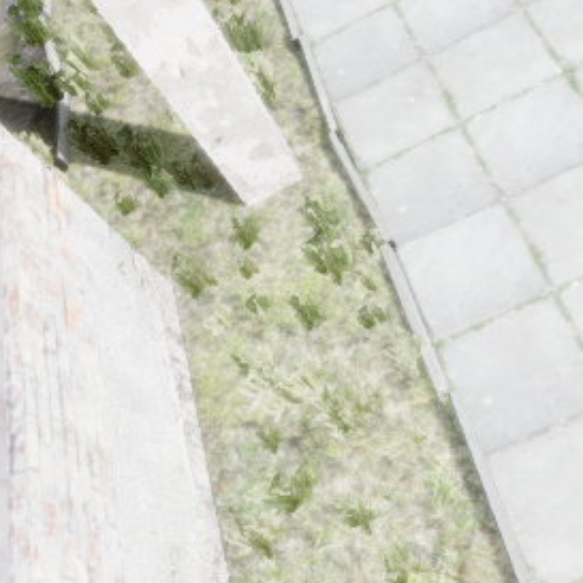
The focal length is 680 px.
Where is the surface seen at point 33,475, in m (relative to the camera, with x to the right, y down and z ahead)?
(-1.28, 0.95, 3.60)

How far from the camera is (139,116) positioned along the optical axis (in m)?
8.30

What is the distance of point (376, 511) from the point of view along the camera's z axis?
461cm

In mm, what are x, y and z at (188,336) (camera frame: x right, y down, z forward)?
(-860, 435, 6247)

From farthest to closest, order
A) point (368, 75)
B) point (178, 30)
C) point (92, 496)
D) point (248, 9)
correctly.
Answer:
point (248, 9)
point (368, 75)
point (178, 30)
point (92, 496)

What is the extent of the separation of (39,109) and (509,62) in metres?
5.71

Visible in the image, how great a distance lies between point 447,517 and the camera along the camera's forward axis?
14.3 feet

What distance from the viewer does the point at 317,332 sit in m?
5.67

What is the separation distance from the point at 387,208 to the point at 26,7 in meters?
6.53

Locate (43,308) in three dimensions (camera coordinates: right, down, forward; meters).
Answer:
(-1.47, 0.14, 4.49)

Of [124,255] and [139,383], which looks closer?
[139,383]

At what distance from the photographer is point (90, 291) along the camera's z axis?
516 cm

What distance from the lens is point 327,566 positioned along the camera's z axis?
14.9 feet

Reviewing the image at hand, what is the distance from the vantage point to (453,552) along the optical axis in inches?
160

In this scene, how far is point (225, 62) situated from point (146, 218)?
214 centimetres

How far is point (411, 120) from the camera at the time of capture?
21.3 feet

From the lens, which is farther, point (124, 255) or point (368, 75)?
point (368, 75)

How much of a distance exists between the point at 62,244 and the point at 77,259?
0.49ft

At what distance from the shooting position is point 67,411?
4149 millimetres

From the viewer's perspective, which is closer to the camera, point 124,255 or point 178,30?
point 178,30

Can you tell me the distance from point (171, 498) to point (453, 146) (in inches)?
149

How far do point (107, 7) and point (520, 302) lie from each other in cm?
353

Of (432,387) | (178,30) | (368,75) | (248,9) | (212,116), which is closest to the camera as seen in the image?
(432,387)
